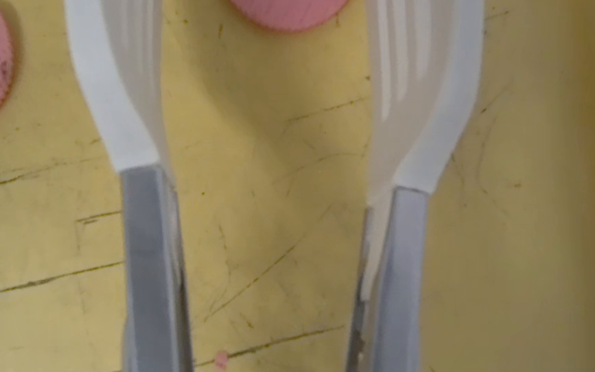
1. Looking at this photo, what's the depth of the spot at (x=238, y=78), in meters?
About 0.13m.
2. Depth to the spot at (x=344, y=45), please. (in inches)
About 5in.
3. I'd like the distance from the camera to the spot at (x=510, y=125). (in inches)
About 6in.
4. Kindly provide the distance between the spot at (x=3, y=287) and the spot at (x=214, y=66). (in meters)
About 0.08m.
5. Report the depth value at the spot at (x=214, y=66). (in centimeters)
About 13cm.
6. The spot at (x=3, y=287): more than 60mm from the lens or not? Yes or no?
Yes.
